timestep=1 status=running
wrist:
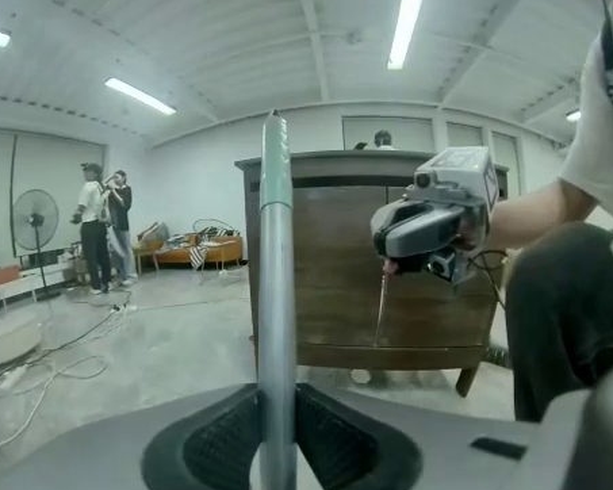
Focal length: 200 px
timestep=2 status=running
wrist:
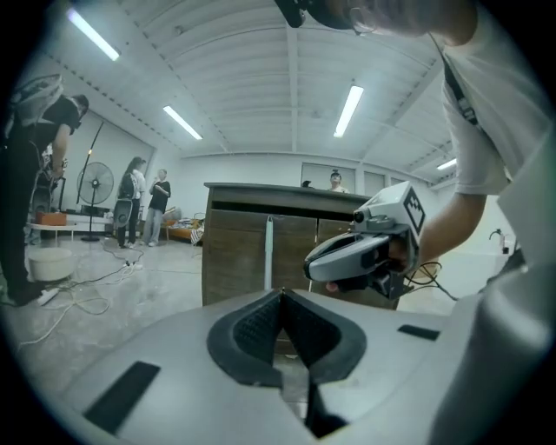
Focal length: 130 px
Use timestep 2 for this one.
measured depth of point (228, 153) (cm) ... 357.9
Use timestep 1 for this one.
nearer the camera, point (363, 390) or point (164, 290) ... point (363, 390)
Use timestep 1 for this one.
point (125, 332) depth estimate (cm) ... 92.3
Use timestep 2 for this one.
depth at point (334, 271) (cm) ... 12.2
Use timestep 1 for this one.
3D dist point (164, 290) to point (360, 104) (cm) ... 425.4
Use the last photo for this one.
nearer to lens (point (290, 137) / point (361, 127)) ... point (361, 127)
